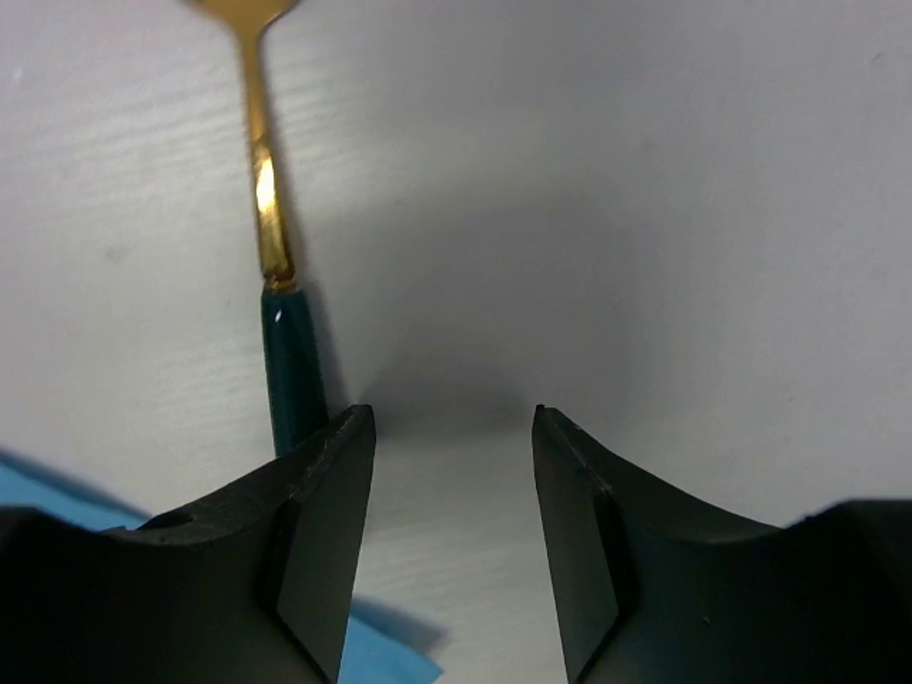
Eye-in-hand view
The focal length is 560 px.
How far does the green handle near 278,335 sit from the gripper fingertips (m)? 0.049 m.
